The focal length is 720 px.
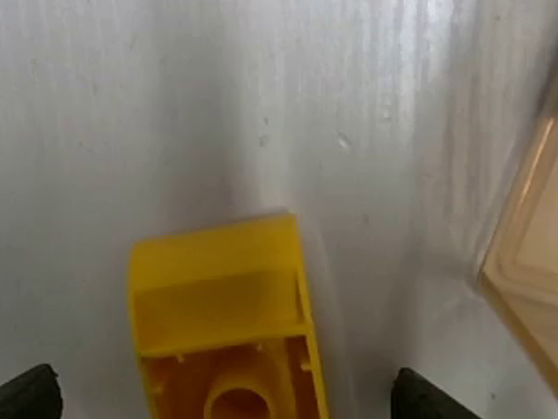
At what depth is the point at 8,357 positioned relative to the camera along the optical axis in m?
0.146

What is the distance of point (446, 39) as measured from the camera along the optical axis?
135 millimetres

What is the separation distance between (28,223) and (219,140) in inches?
1.63

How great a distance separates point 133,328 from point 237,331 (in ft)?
0.060

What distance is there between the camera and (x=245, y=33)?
5.31 inches

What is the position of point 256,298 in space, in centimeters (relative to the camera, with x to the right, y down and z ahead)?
(-0.4, 1.6, 12.5)

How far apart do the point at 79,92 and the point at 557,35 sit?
0.087 meters

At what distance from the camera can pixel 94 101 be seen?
13.7 centimetres

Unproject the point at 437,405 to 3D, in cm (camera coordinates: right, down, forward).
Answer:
(2.6, 3.3, 11.8)

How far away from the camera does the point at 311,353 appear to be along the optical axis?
12.3 centimetres

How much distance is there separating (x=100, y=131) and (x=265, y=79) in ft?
0.107

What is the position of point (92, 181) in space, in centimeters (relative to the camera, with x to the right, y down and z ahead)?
(-3.6, -0.5, 14.0)

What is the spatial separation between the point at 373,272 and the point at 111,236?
0.052m

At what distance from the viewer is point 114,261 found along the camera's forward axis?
143 millimetres

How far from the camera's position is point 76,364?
147mm

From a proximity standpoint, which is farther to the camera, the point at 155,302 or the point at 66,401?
the point at 66,401

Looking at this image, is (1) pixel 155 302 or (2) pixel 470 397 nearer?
(1) pixel 155 302

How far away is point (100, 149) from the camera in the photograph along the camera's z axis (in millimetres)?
139

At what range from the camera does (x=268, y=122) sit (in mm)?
138

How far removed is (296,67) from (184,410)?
0.067 metres
